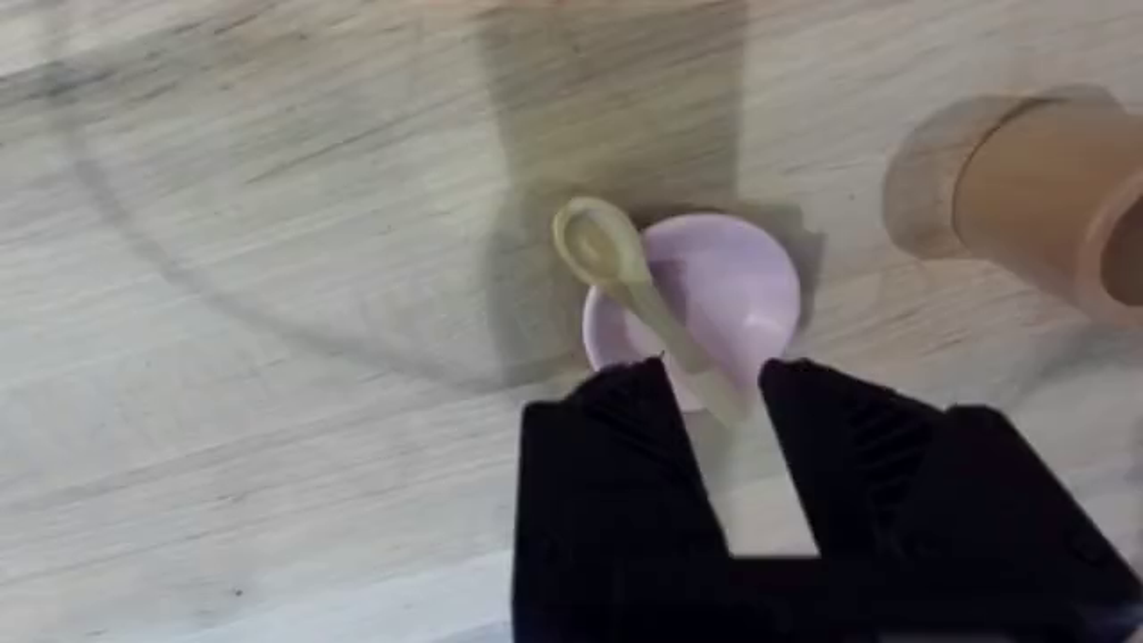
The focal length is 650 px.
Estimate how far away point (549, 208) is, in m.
0.220
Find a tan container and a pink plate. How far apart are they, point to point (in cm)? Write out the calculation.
Tan container: pixel (1049, 186), depth ≈ 19.6 cm
Pink plate: pixel (724, 274), depth ≈ 23.2 cm
Gap in the image plane ≈ 9.2 cm
Depth gap = 23.2 − 19.6 = 3.6 cm
Total distance = √(gap in the image plane² + depth gap²) = √(9.2² + 3.6²) = 9.9 cm
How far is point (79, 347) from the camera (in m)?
0.226
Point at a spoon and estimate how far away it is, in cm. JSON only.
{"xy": [593, 229], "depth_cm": 20.8}
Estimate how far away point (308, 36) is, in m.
0.188
